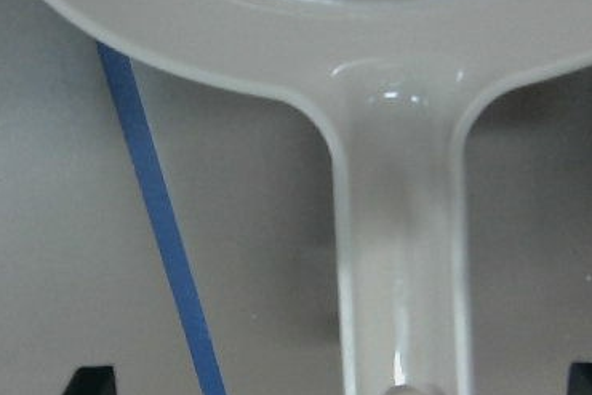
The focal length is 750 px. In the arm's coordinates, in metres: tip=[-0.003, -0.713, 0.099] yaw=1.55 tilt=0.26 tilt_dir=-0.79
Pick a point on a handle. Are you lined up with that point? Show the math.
Handle: pixel (400, 125)
Spot straight below the gripper: (357, 307)
Offset right in the image ≈ 0.007 m
Offset up in the image ≈ 0.041 m
Image right, in the arm's axes = (cos(yaw), sin(yaw)) = (cos(1.55), sin(1.55)) = (0.021, 1.000)
Image up, in the arm's axes = (-sin(yaw), cos(yaw)) = (-1.000, 0.021)
Move = offset right · image right + offset up · image up = 0.007 · (0.021, 1.000) + 0.041 · (-1.000, 0.021) = (-0.041, 0.008) m
New position = tip + move = (-0.003, -0.713) + (-0.041, 0.008) = (-0.044, -0.705) m
Distance to move = √((-0.041)² + 0.008²) = 0.042 m
Lined up (within 0.02 m)? 0.042 ≥ 0.02, so no
